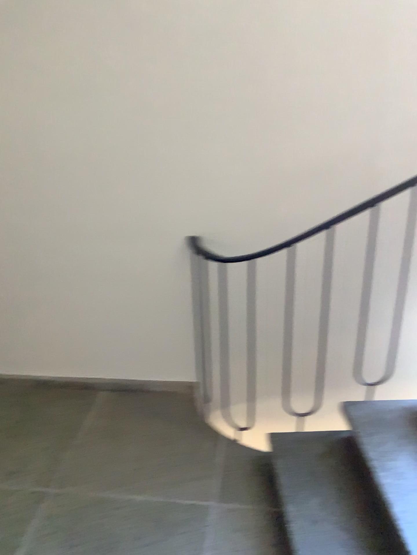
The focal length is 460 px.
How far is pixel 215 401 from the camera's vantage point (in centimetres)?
252

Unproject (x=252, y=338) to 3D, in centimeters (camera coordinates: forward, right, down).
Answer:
(234, 22, 34)

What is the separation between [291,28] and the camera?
1799 mm

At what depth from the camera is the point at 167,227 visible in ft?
7.11

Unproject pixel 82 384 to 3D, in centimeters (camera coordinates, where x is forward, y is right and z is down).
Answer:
(254, -69, 62)

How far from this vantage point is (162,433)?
2.21m

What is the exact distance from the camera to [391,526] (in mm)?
1409

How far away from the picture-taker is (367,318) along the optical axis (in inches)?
88.2

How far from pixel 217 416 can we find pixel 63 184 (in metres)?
1.47

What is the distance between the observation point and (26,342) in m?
2.48

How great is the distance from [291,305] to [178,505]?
102 cm

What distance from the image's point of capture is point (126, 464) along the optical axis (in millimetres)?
2037

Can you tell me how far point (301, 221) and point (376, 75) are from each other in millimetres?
654

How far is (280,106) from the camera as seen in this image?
6.28 feet

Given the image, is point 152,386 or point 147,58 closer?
point 147,58

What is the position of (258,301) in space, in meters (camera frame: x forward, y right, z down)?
(2.27, 0.25, 0.15)

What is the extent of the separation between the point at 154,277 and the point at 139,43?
3.40ft

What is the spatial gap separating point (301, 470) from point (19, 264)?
163 cm

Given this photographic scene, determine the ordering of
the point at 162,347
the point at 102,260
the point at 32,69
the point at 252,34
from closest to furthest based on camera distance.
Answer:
the point at 252,34
the point at 32,69
the point at 102,260
the point at 162,347

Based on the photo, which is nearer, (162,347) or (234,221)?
(234,221)

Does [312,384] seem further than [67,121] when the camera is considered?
Yes

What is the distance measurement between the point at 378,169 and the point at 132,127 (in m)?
1.07

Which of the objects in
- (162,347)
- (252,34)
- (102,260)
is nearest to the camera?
(252,34)
